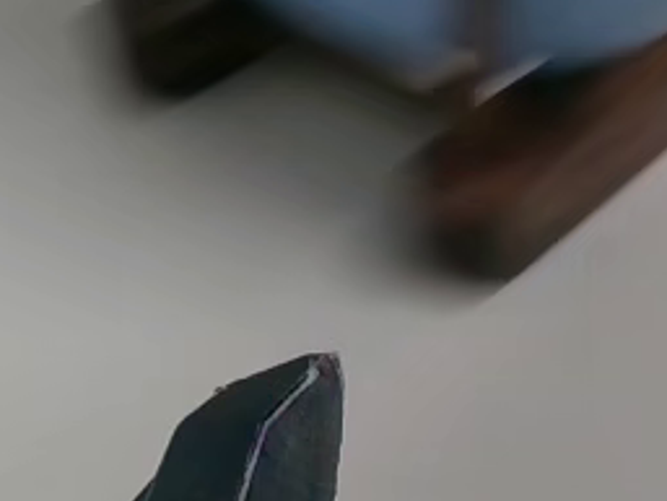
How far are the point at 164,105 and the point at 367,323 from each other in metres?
0.084

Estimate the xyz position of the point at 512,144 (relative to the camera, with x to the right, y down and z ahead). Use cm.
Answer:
(3.3, -1.9, 18.6)

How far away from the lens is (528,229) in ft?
0.591

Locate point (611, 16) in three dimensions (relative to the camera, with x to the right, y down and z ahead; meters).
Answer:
(0.045, -0.038, 0.164)

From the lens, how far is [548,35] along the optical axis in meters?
0.165

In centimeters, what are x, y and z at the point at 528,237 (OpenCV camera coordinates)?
(3.5, -0.2, 18.1)

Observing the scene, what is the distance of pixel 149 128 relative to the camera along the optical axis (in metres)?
0.234

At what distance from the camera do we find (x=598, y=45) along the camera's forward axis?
6.72 inches

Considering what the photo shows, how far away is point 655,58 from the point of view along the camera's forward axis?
8.07 inches

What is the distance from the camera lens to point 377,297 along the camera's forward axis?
188mm

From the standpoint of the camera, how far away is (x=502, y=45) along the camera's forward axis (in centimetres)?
16.6

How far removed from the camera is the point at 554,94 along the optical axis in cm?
19.6

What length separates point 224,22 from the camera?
23.5 centimetres
